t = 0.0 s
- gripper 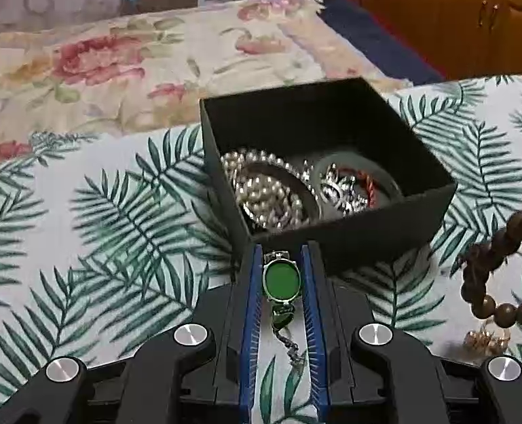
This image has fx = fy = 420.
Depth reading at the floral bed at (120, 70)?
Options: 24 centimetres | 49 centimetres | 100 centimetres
100 centimetres
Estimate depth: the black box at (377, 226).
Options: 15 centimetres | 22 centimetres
22 centimetres
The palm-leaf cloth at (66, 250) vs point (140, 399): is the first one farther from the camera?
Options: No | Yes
Yes
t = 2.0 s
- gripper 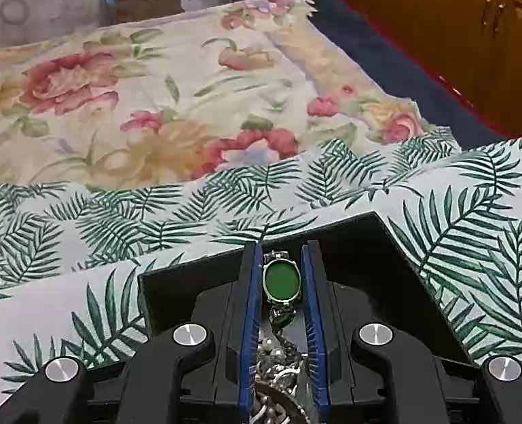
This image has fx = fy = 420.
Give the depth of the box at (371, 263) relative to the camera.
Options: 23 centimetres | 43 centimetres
23 centimetres
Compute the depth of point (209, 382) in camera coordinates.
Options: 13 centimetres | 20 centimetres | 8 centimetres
8 centimetres
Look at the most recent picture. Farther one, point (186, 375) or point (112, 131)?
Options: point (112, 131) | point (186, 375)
point (112, 131)
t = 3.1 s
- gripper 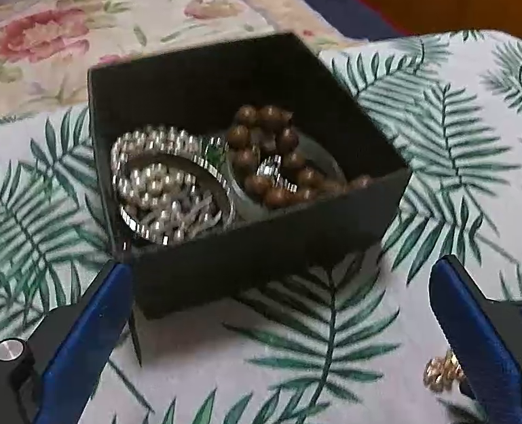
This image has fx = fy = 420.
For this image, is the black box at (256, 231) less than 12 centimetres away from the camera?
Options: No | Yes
No
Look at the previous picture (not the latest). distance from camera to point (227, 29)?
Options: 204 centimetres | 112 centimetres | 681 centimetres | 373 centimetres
112 centimetres
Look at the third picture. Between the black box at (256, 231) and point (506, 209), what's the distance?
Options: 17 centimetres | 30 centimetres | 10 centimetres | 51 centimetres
17 centimetres
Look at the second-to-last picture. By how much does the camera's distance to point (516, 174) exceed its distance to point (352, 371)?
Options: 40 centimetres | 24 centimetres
24 centimetres
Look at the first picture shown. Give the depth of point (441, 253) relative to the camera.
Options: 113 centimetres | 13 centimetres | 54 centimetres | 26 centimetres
26 centimetres
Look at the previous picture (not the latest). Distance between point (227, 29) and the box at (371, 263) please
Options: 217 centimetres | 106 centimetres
106 centimetres
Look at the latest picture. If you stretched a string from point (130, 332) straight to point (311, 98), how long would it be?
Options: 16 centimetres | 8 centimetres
16 centimetres
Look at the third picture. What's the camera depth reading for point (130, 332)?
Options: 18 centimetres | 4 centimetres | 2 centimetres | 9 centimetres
18 centimetres
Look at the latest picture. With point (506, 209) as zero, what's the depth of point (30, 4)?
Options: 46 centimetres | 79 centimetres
79 centimetres
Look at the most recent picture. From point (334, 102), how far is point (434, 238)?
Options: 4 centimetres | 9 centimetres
9 centimetres
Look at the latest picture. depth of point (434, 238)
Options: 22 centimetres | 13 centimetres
22 centimetres
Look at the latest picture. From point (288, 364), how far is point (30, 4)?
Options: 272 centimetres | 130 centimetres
130 centimetres
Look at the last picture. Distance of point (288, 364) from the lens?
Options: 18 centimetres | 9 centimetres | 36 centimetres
18 centimetres
